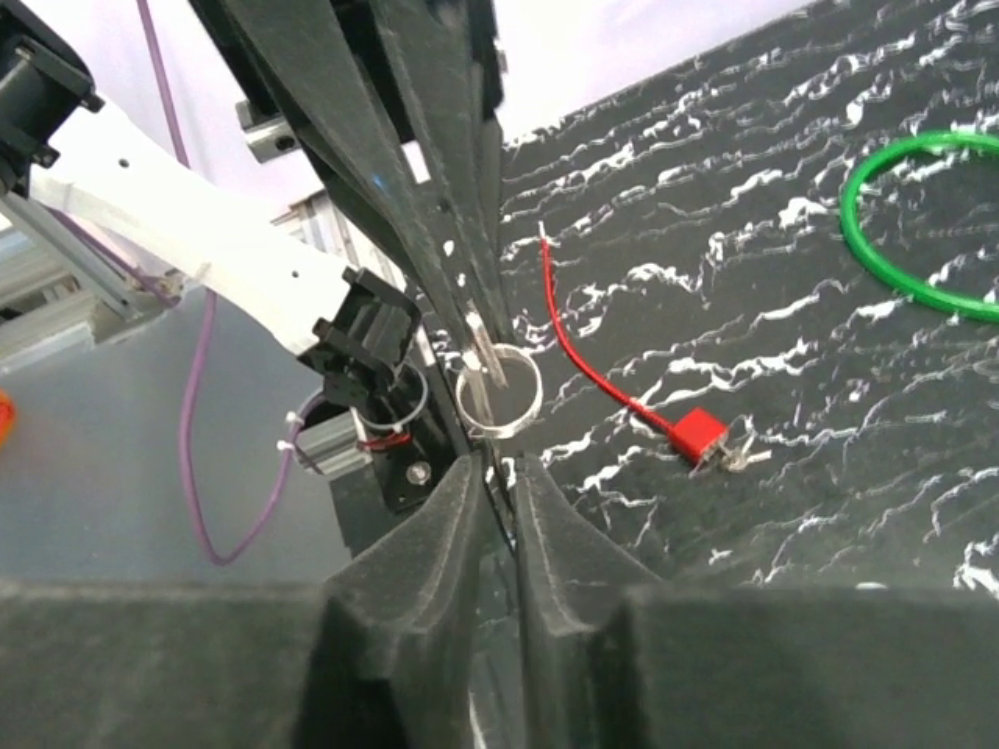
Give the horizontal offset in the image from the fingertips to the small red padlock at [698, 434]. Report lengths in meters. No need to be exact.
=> right: 0.15
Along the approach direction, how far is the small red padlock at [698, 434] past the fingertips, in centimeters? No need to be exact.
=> 21
